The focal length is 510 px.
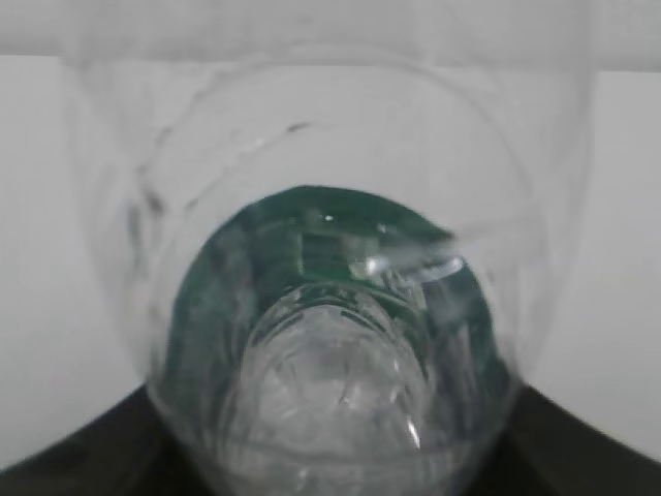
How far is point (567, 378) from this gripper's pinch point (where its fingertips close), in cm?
9.0

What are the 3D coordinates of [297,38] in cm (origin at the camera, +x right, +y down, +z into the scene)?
(-2.6, -14.4, 38.4)

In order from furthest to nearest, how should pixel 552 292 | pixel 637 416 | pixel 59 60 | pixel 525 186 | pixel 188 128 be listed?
pixel 59 60, pixel 188 128, pixel 525 186, pixel 552 292, pixel 637 416

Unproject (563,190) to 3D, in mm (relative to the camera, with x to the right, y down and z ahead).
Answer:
(115, -19, 254)

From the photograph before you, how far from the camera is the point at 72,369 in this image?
17.1 cm

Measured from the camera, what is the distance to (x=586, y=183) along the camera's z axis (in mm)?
249

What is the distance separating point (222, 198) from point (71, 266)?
0.079 meters

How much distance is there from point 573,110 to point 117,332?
0.287 m

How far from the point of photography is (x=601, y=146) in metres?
0.269

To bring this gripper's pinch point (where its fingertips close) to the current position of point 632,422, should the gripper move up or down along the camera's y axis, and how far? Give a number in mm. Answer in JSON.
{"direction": "down", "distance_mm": 32}

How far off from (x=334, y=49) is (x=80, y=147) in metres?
0.193

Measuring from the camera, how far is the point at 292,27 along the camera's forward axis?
1.245ft

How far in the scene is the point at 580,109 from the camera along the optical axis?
31.7 cm

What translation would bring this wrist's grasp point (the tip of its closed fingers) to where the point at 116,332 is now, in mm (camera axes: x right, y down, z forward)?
(-77, 12, 64)

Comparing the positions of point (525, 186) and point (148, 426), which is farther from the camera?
point (525, 186)

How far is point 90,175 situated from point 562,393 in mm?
250

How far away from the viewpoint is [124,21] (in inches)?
15.50

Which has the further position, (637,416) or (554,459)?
(637,416)

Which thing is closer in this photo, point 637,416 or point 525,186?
point 637,416

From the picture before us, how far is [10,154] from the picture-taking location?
0.283 meters

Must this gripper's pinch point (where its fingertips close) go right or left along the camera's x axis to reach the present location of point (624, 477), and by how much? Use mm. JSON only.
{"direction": "right", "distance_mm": 36}

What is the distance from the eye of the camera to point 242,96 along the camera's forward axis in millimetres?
356

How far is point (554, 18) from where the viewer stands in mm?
350

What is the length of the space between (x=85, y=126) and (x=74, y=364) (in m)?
0.197

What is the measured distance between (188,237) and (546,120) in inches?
8.81

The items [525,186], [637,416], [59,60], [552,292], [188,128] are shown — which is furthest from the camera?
[59,60]

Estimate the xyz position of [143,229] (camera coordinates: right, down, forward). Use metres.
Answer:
(-0.090, 0.000, 0.242)
